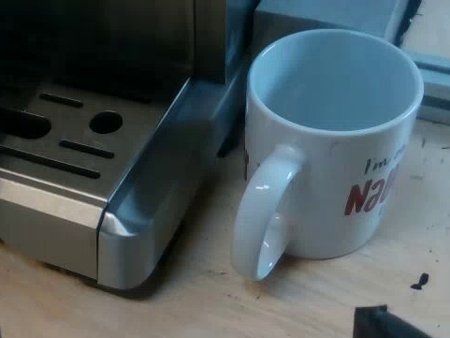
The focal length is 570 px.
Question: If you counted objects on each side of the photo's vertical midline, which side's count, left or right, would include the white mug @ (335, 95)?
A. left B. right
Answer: B.

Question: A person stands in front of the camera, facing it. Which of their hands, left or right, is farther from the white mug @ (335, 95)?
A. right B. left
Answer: A.

